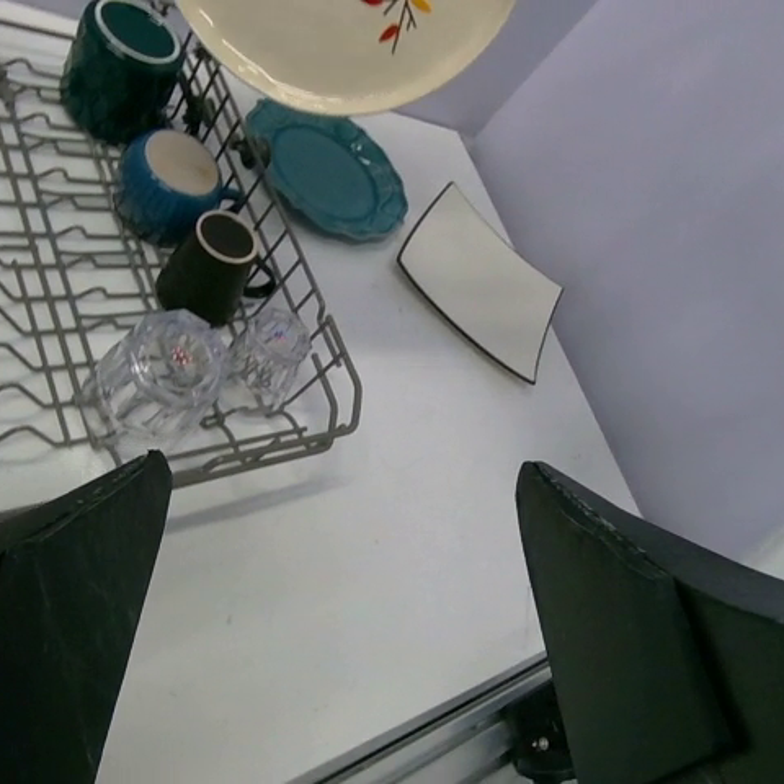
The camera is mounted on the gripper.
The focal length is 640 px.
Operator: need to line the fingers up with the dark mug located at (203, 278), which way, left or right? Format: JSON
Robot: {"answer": "left"}
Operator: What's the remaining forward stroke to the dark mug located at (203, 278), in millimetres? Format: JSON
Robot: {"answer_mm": 294}
